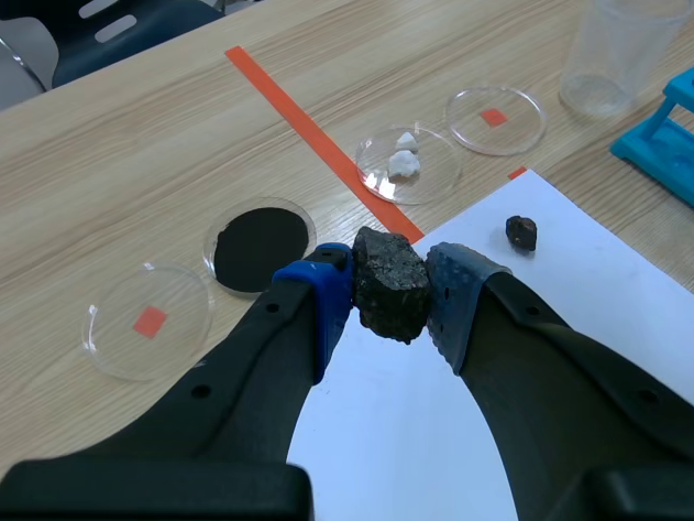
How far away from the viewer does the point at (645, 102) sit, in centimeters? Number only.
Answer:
41.2
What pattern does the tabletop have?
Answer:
Light wood grain
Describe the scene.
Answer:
A gripper with blue-padded fingers holds a dark, rough chunk above a white paper sheet on a wooden table. Around it are clear round dishes, some holding black or white material, along with another small dark chunk on the paper. A strip of orange-red tape, a clear cup and part of a blue plastic stand are also on the table.
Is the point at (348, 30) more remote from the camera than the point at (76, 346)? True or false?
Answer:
true
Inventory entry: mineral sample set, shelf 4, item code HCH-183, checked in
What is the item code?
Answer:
HCH-183
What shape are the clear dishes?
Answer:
Round
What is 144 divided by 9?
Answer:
16
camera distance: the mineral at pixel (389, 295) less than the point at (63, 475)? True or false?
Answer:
false
